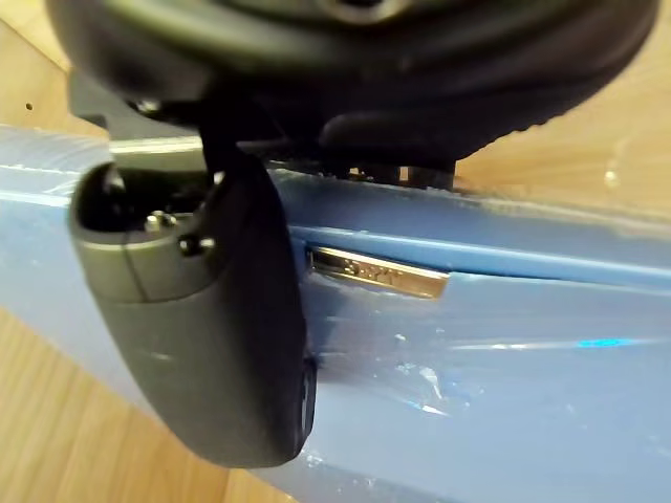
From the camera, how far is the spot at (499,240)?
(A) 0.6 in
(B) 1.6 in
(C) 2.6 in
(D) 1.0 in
C
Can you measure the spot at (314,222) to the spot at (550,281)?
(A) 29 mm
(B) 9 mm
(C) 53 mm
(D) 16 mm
C
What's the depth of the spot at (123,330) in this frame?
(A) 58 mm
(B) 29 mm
A
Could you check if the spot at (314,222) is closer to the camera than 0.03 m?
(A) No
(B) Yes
A
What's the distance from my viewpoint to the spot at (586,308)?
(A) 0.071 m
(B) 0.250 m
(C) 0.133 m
A
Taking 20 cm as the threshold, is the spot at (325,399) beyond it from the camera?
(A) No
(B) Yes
A
